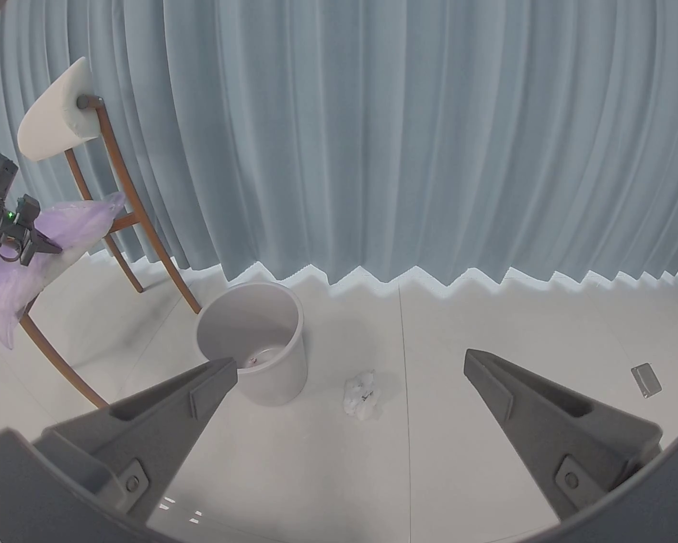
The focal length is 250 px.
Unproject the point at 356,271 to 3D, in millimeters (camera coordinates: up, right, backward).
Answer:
(0, 61, -885)

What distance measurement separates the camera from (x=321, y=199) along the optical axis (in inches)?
26.61

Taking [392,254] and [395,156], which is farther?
[392,254]

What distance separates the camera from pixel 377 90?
0.483 m

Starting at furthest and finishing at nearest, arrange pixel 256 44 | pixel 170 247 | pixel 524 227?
pixel 170 247, pixel 524 227, pixel 256 44

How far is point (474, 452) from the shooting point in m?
0.421

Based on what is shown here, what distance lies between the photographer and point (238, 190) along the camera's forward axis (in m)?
0.742

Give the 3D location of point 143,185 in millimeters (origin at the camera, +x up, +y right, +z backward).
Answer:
(279, -697, -712)

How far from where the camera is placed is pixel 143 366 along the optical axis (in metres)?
0.627

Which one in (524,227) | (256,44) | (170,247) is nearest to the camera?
(256,44)

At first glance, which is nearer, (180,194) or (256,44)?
(256,44)

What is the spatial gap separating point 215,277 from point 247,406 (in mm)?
544

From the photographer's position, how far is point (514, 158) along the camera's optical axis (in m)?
0.527

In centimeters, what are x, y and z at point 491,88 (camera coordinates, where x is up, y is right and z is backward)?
(39.1, 33.4, -39.7)

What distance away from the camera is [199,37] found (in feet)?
1.391

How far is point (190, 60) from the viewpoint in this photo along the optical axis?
44.6 cm

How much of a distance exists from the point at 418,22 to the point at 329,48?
8.11 inches

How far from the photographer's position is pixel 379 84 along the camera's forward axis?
47.0cm

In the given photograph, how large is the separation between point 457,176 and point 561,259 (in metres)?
0.505

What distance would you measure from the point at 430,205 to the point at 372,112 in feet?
1.025

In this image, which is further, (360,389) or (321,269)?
(321,269)

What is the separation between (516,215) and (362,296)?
53.3 centimetres

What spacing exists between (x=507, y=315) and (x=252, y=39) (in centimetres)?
101.5
